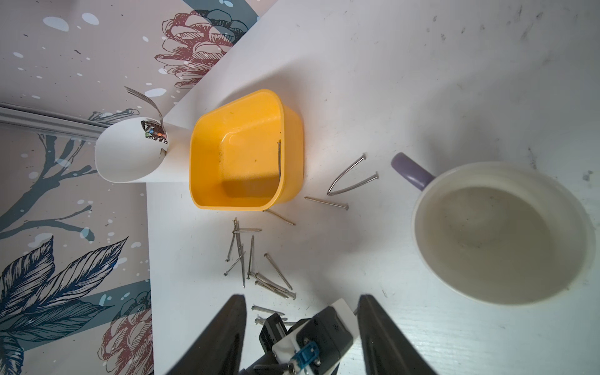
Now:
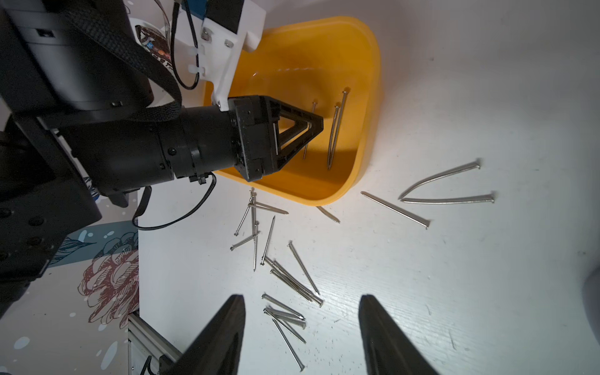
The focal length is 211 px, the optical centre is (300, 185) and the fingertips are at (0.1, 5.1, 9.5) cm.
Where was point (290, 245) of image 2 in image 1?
[266, 255]
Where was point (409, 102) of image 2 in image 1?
[319, 129]
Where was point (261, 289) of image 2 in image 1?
[251, 302]
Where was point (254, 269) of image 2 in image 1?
[243, 286]
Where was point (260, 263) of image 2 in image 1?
[247, 278]
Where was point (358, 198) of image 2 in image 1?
[304, 203]
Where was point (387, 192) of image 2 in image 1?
[320, 192]
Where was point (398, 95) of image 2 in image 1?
[312, 126]
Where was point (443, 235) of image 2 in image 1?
[358, 211]
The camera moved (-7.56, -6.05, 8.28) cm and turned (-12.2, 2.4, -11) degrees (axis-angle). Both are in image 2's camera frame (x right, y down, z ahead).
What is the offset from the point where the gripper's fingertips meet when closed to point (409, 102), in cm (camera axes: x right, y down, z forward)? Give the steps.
Same point in image 1: (319, 129)
Lens distortion: small
Without the rotation = (319, 129) rotated by (12.2, -2.4, 11) degrees = (327, 82)
Disparity in x = 327 - 409 = -82 px
Pixels from centre = 327 - 300 = 27 px
Depth = (focal length × move right - pixels from centre × move ahead) / disparity = (211 × (-7.56) - 27 × 8.28) / (-82) = (-1595.16 - 223.56) / (-82) = -1818.72 / (-82) = 22.2 cm
Right of the camera ≈ 11.5 cm
Down from the camera ≈ -8.2 cm
Offset = (right, down, depth) - fingertips = (11.5, -8.2, 22.2) - (0.1, 5.1, 9.5) = (11.4, -13.3, 12.7) cm
Would the fingertips close on that exact spot? no
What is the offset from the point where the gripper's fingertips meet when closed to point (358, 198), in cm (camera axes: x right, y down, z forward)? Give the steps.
Same point in image 1: (304, 203)
Lens distortion: small
Without the rotation = (304, 203) rotated by (12.2, -2.4, 11) degrees = (296, 158)
Disparity in x = 296 - 358 = -62 px
Pixels from centre = 296 - 300 = -4 px
Depth = (focal length × move right - pixels from centre × move ahead) / disparity = (211 × (-7.56) - (-4) × 8.28) / (-62) = (-1595.16 - (-33.12)) / (-62) = -1562.04 / (-62) = 25.2 cm
Right of the camera = (x - centre x) × depth / focal length = (358 - 300) × 25.2 / 211 = 6.9 cm
Down from the camera = (y - centre y) × depth / focal length = (198 - 185) × 25.2 / 211 = 1.6 cm
Offset = (right, down, depth) - fingertips = (6.9, 1.6, 25.2) - (0.1, 5.1, 9.5) = (6.8, -3.5, 15.7) cm
Would the fingertips close on that exact spot? no
